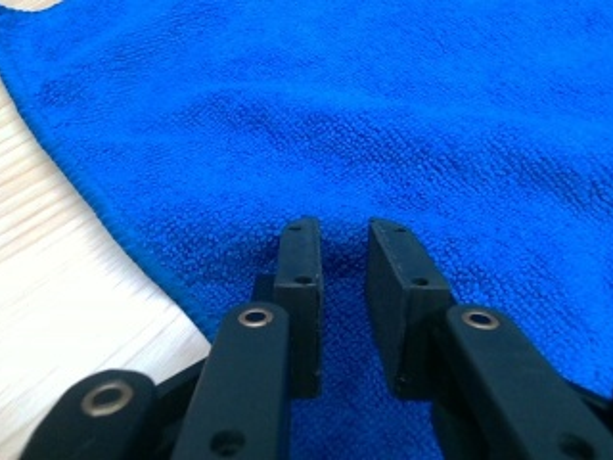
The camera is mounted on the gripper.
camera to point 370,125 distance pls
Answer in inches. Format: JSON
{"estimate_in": 5.3}
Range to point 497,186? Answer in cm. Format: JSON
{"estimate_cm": 13.0}
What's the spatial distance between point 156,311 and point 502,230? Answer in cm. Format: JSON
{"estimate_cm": 10.1}
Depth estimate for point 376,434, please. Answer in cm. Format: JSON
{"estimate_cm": 9.3}
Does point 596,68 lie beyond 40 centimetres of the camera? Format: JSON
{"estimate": false}
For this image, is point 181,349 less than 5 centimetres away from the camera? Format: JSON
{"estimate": false}
